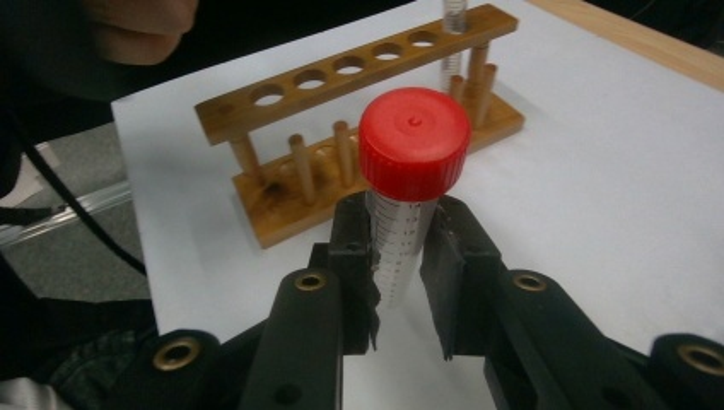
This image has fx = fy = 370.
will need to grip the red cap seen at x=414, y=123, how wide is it 1.6 centimeters
